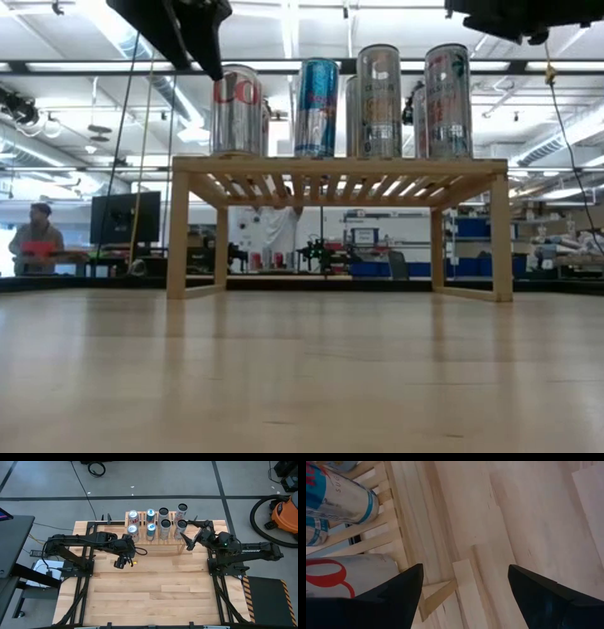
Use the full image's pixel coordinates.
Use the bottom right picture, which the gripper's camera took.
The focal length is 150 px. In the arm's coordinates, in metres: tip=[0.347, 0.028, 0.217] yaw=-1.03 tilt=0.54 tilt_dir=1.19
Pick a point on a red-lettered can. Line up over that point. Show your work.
Red-lettered can: pixel (348, 573)
Going straight down, the gripper lands at: (496, 562)
Gap right in the image ≈ -0.100 m
Gap up in the image ≈ -0.002 m
Image right, in the arm's axes = (cos(yaw), sin(yaw)) = (cos(-1.03), sin(-1.03)) = (0.515, -0.857)
Image up, in the arm's axes = (-sin(yaw), cos(yaw)) = (0.857, 0.515)
Move = gap right × image right + gap up × image up = -0.100 × (0.515, -0.857) + (-0.002) × (0.857, 0.515) = (-0.053, 0.085) m
New position = tip + move = (0.347, 0.028) + (-0.053, 0.085) = (0.294, 0.113) m
Length of the move = √((-0.053)² + 0.085²) = 0.100 m
Lined up before the move (within 0.02 m)? 0.100 ≥ 0.02, so no
